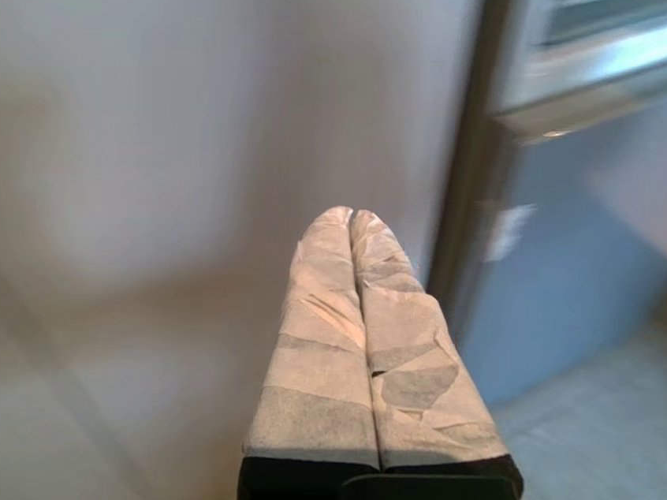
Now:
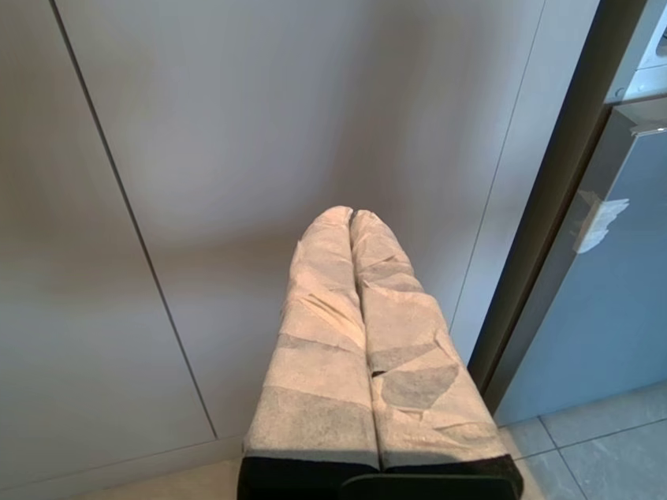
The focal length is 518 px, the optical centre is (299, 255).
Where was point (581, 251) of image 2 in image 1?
[493, 259]
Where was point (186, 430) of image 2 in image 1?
out of view
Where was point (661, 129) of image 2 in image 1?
[543, 137]
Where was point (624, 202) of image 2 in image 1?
[527, 207]
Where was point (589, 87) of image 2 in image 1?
[470, 100]
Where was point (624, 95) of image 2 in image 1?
[503, 106]
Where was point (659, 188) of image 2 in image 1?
[553, 189]
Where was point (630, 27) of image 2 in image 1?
[502, 39]
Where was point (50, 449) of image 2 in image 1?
out of view
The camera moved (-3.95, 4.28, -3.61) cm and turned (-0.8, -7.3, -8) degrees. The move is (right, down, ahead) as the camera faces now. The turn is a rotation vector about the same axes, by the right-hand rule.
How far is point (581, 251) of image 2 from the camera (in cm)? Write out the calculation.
Match in image 1: (493, 259)
Lens distortion: small
Corrected for the turn = (493, 259) rotated by (0.8, 7.3, 8) degrees = (570, 285)
Shift in y = 285 - 251 = 34 px
Pixels from centre = 285 - 255 = 30 px
Depth = (focal length × move down - pixels from centre × move ahead) / shift = (518 × 4.28 - 30 × (-3.61)) / 34 = (2217.04 - (-108.3)) / 34 = 2325.34 / 34 = 68.4 cm
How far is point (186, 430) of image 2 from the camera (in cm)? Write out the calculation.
Match in image 1: out of view, so can't triangulate
Depth by eye ≈ 96.5 cm
